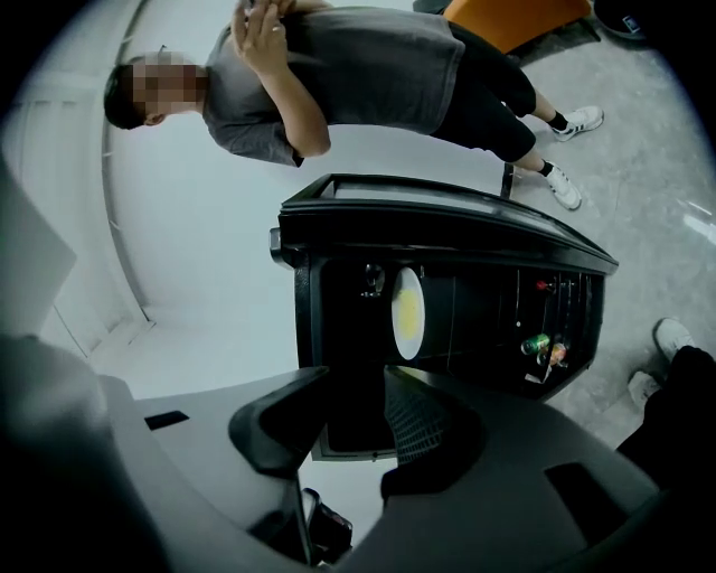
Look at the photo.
| far object the point at 220,160 vs the point at 201,226 | The point at 201,226. |
| the point at 278,184 distance from the point at 247,199 | 18 centimeters. |
| viewer distance to the point at 206,209 | 69 centimeters. |
| the point at 278,184 depth | 69 centimeters. |
| the point at 247,199 depth | 70 centimeters. |
| the point at 266,256 distance from viewpoint | 84 centimeters. |
